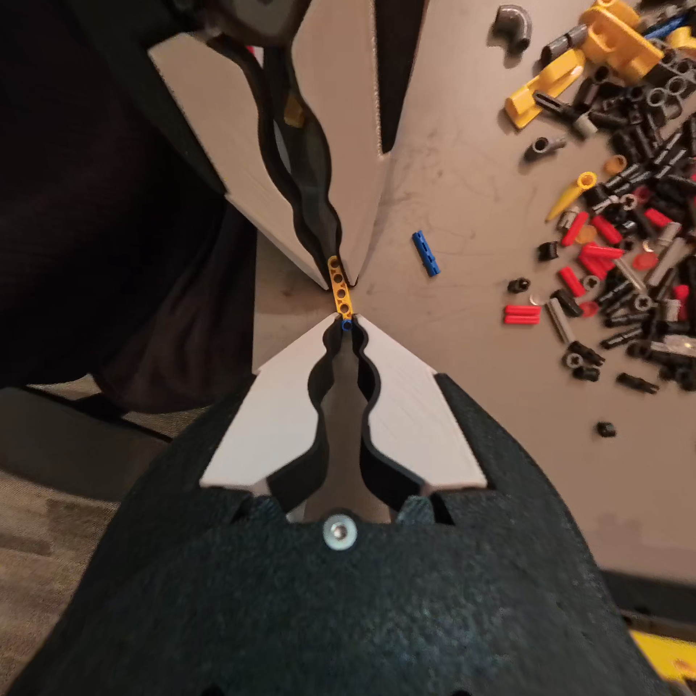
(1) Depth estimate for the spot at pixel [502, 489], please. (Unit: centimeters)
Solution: I'd say 6 cm.
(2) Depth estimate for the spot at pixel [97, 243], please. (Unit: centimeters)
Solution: I'd say 20 cm.
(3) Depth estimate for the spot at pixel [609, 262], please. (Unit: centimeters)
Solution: I'd say 14 cm.
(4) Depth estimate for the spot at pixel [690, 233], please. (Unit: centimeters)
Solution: I'd say 13 cm.
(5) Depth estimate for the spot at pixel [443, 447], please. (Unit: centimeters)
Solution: I'd say 7 cm.
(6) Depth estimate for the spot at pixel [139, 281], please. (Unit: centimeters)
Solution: I'd say 26 cm.
